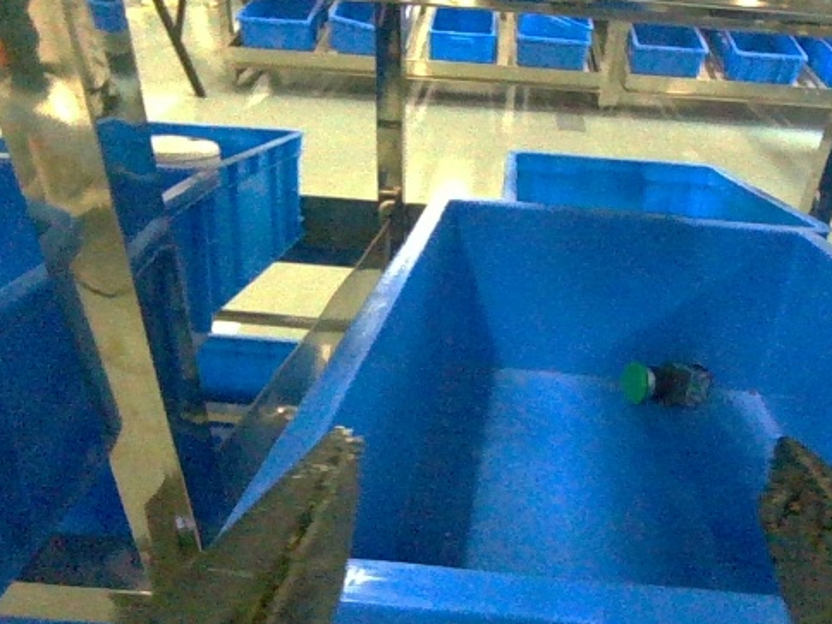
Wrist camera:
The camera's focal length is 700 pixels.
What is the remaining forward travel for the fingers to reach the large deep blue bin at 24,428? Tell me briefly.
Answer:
Something like 232 mm.
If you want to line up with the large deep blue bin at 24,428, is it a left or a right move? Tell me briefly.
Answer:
Going by the photo, left.
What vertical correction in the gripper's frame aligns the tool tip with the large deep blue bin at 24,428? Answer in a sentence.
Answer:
The gripper should go 196 mm down.
